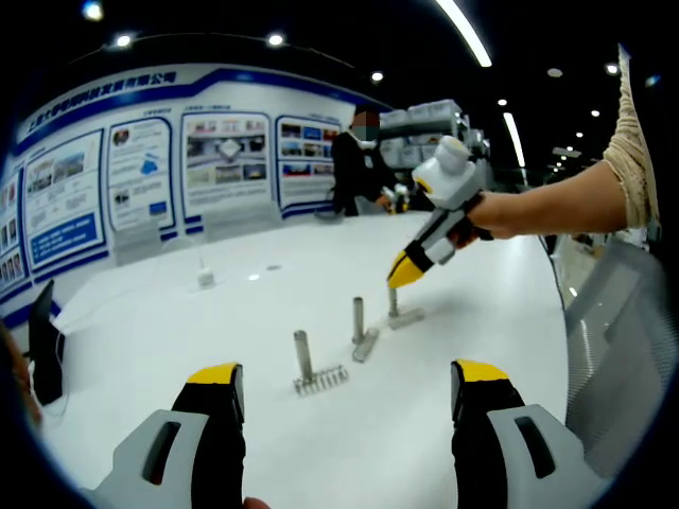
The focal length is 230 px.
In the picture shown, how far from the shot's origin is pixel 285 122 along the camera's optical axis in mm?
2054

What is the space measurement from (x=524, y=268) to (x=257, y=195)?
219.6cm

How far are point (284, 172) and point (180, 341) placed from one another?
226.1 centimetres

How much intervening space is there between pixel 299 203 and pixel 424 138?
192.0 centimetres

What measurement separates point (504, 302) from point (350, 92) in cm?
322.6

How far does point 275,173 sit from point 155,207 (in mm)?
1256

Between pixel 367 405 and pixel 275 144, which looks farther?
pixel 275 144

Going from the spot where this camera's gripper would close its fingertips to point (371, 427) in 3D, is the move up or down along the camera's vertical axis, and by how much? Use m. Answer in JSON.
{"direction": "down", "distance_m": 0.076}

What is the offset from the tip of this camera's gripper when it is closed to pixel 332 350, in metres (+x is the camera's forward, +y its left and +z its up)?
(0.127, 0.016, -0.045)

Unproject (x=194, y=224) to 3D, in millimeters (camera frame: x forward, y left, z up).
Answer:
(1705, 1347, 325)

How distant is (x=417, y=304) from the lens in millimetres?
333

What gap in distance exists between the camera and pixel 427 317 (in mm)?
296

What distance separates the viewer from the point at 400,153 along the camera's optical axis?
2.55 meters

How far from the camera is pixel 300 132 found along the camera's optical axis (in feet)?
7.22

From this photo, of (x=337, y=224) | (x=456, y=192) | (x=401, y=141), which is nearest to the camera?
(x=456, y=192)

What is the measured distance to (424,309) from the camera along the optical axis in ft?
1.05

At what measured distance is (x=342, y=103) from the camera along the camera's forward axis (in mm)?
2444

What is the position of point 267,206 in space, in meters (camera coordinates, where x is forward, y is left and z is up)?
(1.142, 0.405, 0.290)

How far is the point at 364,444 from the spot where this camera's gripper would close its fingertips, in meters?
0.08

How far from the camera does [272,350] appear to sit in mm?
243

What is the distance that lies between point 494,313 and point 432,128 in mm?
2540

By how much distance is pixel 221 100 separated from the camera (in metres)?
1.53

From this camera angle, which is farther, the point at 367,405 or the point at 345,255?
the point at 345,255

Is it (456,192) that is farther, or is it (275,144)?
(275,144)

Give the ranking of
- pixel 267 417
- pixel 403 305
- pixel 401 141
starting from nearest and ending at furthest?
pixel 267 417
pixel 403 305
pixel 401 141

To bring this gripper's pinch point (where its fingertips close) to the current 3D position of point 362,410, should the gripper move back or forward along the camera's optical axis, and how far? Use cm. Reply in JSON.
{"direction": "forward", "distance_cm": 4.5}

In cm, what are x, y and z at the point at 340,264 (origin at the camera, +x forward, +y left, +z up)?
(53.7, 0.7, -1.1)
